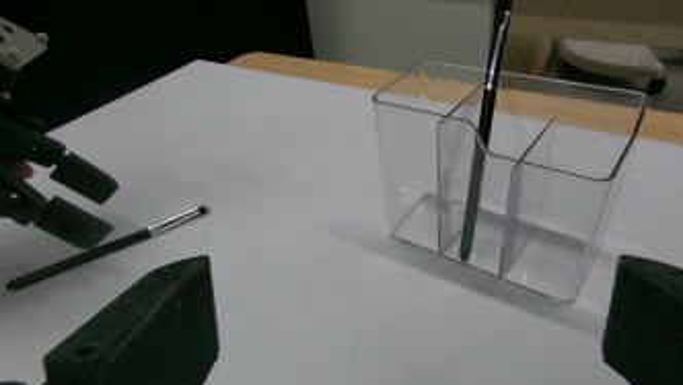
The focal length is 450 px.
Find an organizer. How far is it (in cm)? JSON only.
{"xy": [564, 124], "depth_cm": 24.7}
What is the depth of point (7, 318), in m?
0.295
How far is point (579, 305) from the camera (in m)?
0.250
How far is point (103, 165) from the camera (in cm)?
43.8
